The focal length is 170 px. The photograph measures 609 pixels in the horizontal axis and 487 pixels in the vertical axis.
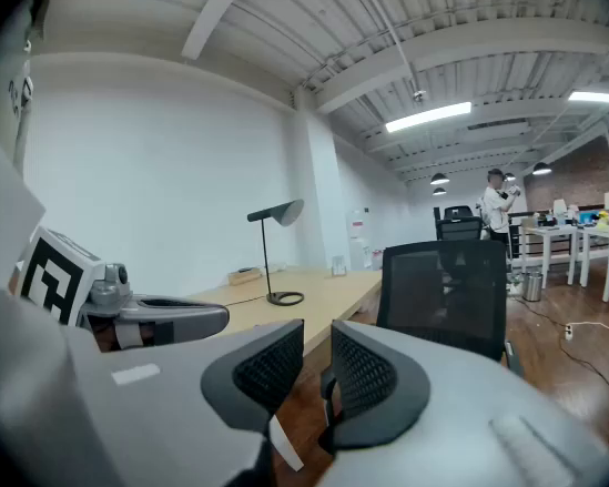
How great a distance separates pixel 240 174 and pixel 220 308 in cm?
151.4

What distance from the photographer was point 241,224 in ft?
4.677

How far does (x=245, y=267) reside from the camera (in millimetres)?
1422

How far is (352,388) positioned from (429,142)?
16.181ft

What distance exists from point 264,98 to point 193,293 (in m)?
2.025

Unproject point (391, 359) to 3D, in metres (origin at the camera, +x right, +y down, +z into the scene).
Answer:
(0.035, 0.050, 0.057)

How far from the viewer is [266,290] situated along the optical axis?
105.7 cm

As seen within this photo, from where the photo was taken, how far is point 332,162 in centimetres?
198.1

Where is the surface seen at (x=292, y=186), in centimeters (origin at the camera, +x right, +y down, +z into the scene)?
(-14.5, -64.2, 185.2)

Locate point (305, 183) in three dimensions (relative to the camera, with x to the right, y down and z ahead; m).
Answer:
(0.006, -0.675, 1.826)

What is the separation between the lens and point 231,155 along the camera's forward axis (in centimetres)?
135.1

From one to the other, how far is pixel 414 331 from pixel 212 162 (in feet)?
5.651

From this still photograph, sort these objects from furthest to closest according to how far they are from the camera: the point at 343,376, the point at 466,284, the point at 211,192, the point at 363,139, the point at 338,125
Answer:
the point at 363,139
the point at 338,125
the point at 211,192
the point at 466,284
the point at 343,376

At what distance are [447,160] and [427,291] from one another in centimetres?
492.5

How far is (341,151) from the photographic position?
2.618 metres

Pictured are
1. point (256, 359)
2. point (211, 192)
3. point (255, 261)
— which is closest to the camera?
point (256, 359)

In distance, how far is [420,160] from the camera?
363.7 cm

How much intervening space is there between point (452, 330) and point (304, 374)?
1138mm

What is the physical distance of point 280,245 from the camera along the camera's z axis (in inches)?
67.11

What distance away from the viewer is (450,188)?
11.585 feet

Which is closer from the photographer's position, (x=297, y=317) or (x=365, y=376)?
(x=365, y=376)

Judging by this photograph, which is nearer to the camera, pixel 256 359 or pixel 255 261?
pixel 256 359
